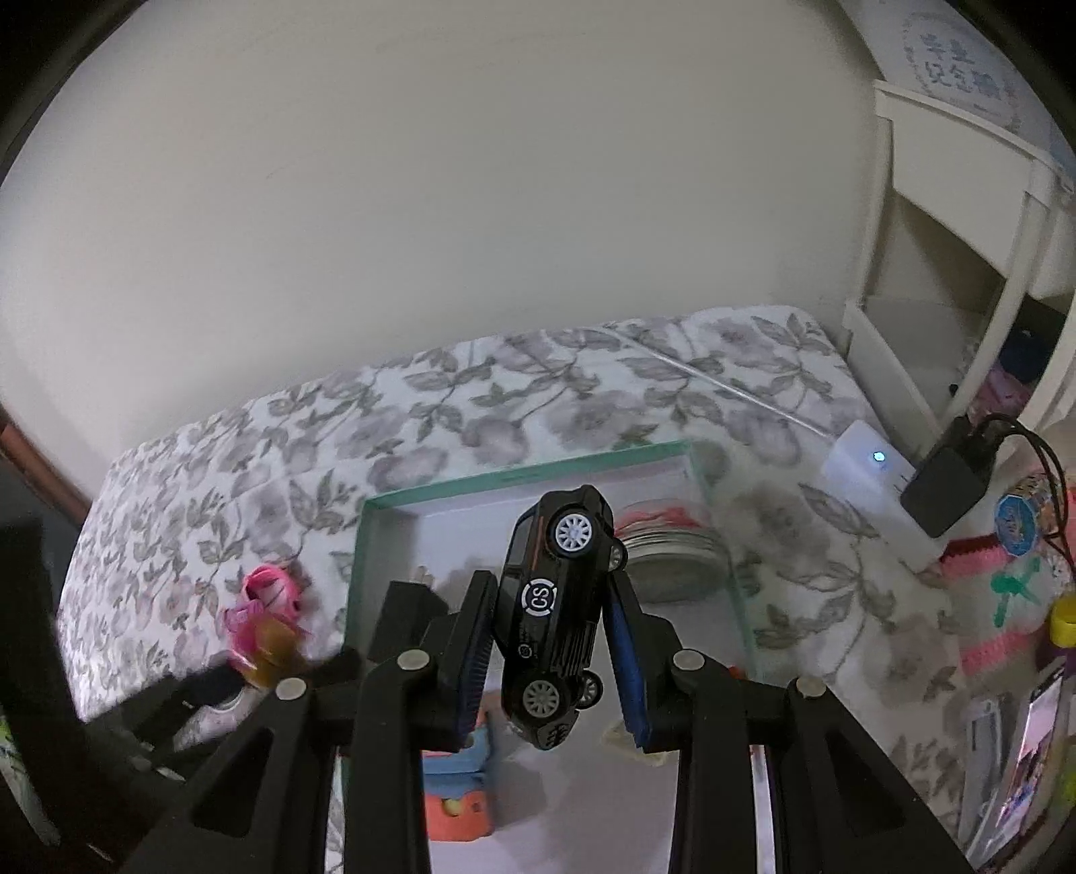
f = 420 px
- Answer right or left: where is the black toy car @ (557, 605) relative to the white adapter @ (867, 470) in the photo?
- Left
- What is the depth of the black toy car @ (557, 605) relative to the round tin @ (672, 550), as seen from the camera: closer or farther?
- Closer
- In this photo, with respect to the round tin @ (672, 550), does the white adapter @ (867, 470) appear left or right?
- Right
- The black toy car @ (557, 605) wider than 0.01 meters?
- Yep
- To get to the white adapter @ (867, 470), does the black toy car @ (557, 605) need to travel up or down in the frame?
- Up
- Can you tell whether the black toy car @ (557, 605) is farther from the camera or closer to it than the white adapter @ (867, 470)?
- Closer
